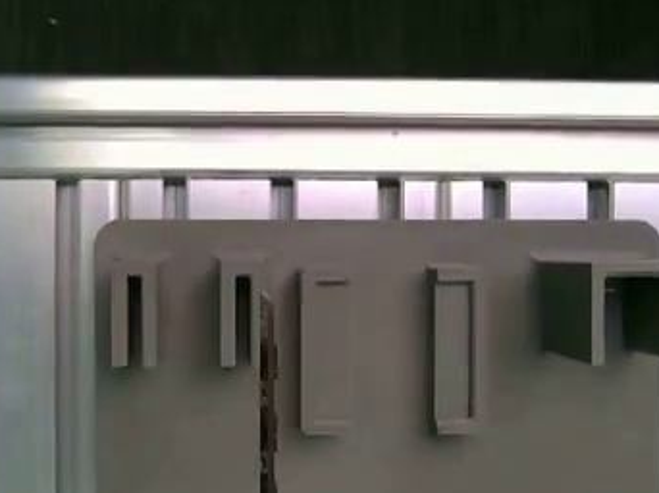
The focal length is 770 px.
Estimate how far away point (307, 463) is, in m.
0.276
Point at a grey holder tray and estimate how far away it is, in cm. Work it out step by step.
Pixel: (467, 388)
Endpoints: (99, 454), (658, 454)
Apparent size = 658 − 99 = 559 px
True size ≈ 20.5 cm
Distance from the camera = focal length × true size ÷ apparent size = 770 × 20.5 ÷ 559 = 28.2 cm
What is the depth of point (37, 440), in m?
0.280
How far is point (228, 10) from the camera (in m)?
1.077
